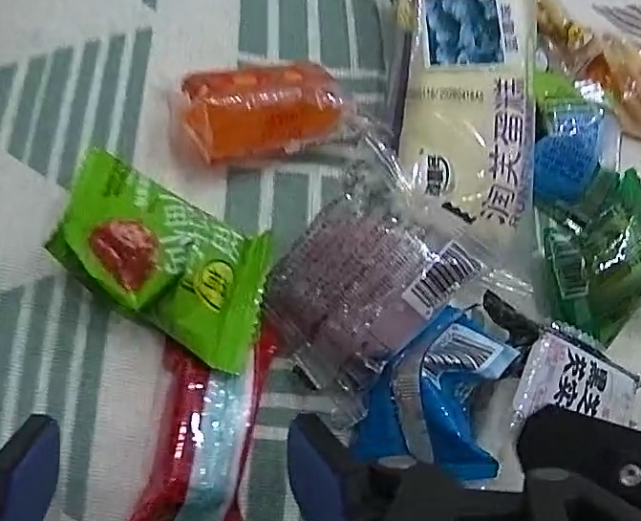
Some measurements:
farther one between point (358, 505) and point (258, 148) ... Point (258, 148)
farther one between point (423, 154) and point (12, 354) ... Point (423, 154)
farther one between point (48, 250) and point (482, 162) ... Point (482, 162)
